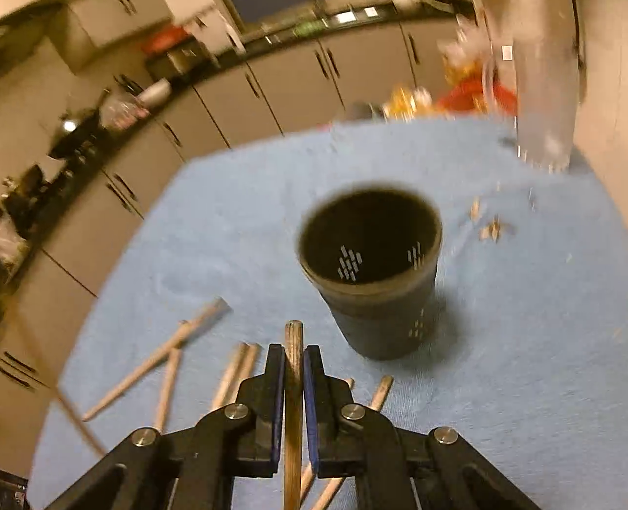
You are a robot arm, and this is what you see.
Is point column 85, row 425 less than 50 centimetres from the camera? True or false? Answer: True
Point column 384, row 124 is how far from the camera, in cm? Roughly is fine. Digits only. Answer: 42
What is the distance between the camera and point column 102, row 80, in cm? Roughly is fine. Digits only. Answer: 127
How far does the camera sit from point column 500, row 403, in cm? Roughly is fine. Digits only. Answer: 16
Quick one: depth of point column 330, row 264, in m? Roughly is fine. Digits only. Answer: 0.20
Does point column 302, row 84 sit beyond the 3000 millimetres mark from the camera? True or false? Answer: False
